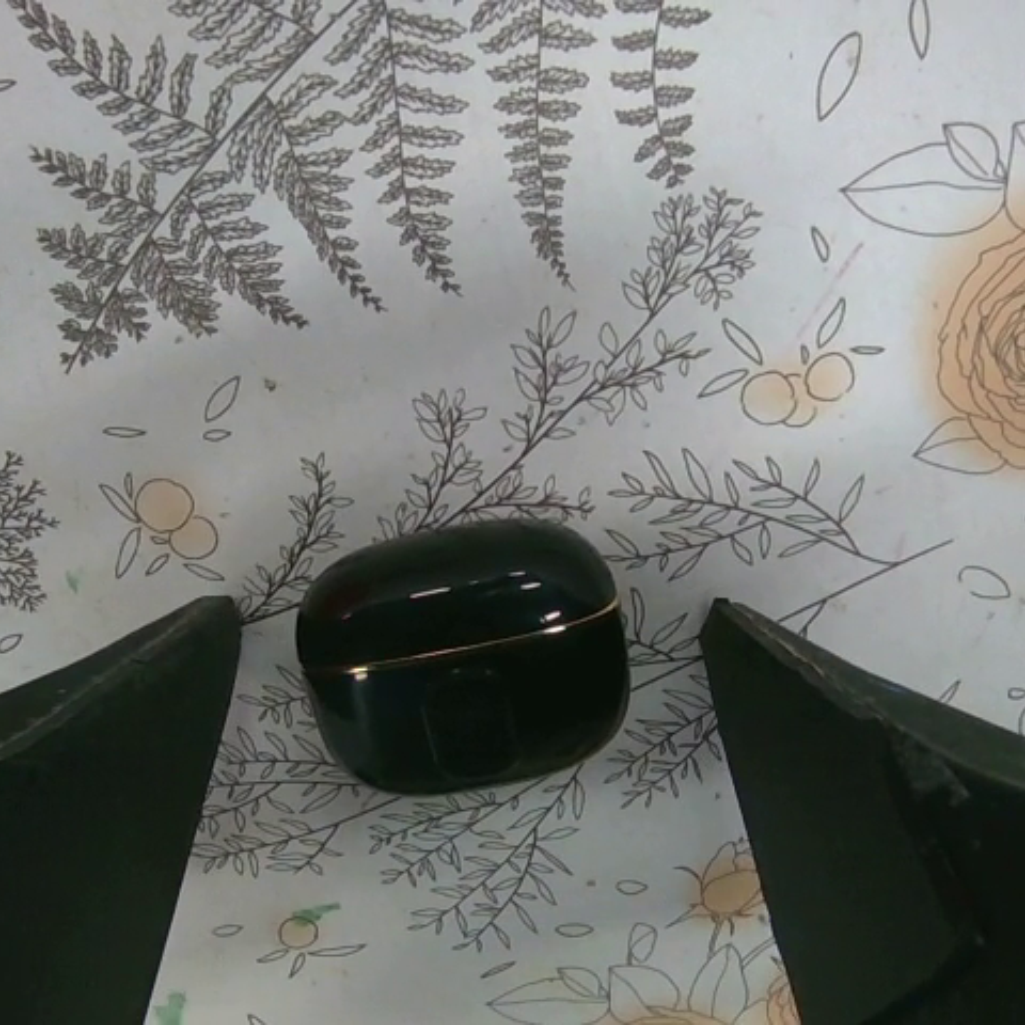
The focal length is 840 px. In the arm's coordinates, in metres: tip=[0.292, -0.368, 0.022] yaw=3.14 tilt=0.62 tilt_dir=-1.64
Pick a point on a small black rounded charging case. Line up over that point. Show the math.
Small black rounded charging case: pixel (464, 650)
Spot straight below the gripper: (470, 621)
Offset right in the image ≈ -0.001 m
Offset up in the image ≈ 0.003 m
Image right, in the arm's axes = (cos(yaw), sin(yaw)) = (cos(3.14), sin(3.14)) = (-1.000, 0.002)
Image up, in the arm's axes = (-sin(yaw), cos(yaw)) = (-0.002, -1.000)
Move = offset right × image right + offset up × image up = -0.001 × (-1.000, 0.002) + 0.003 × (-0.002, -1.000) = (0.001, -0.003) m
Goal = tip + move = (0.292, -0.368) + (0.001, -0.003) = (0.293, -0.371) m
Length of the move = √(0.001² + (-0.003)²) = 0.003 m
Lined up before the move (within 0.02 m)? 0.003 < 0.02, so yes
